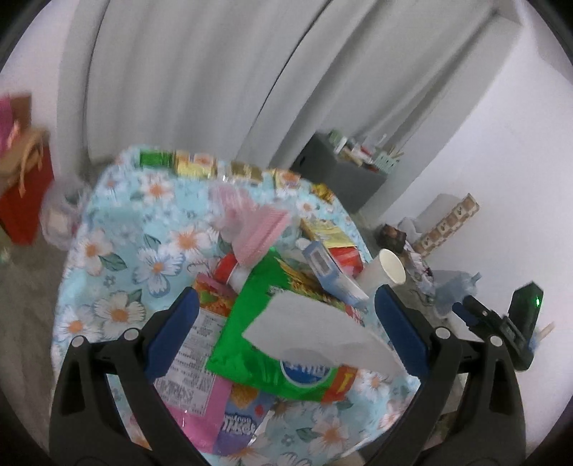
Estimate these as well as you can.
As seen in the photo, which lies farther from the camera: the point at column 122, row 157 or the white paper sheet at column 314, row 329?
Probably the point at column 122, row 157.
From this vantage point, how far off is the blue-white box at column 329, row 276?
Its depth is about 26 cm.
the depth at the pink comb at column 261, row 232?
Somewhere near 25 cm.
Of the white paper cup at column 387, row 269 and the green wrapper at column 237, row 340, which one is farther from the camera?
I'd go with the white paper cup.
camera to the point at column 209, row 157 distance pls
Close to 43 cm.
